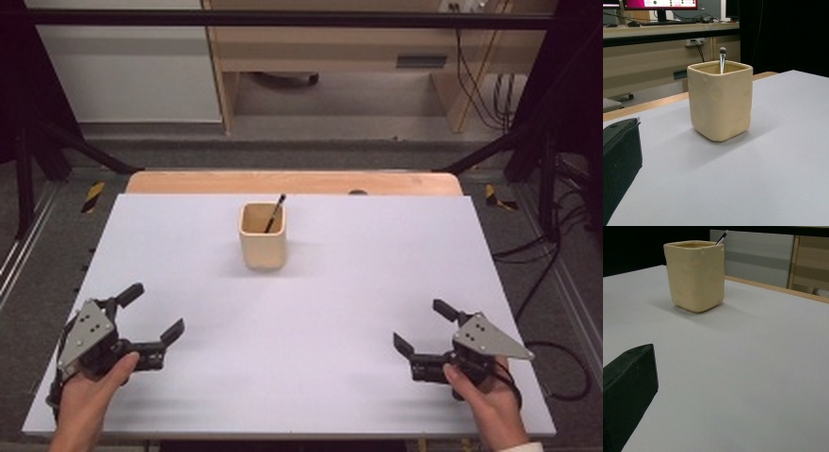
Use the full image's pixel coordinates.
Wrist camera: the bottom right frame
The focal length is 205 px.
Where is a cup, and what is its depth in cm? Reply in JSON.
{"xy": [694, 274], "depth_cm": 32.3}
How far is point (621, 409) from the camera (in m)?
0.07
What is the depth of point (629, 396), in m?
0.07
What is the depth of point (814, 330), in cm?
31.8
